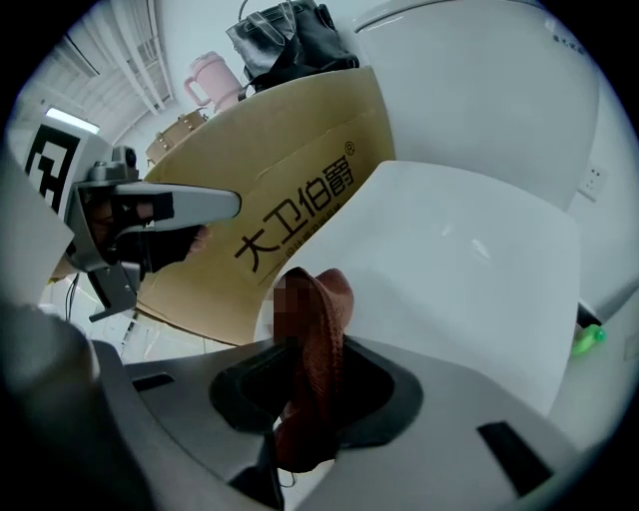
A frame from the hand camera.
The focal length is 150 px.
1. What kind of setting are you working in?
An indoor room with white walls
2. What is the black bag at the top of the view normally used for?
It is normally used for carrying personal belongings.
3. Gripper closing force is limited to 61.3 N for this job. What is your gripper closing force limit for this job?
61.3 N
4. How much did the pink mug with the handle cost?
I can't tell its price from the photo.
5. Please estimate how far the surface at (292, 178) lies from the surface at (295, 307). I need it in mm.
I'd say 263 mm.
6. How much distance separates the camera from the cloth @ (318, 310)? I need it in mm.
I'd say 96 mm.
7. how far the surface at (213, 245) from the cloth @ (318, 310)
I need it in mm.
approx 249 mm
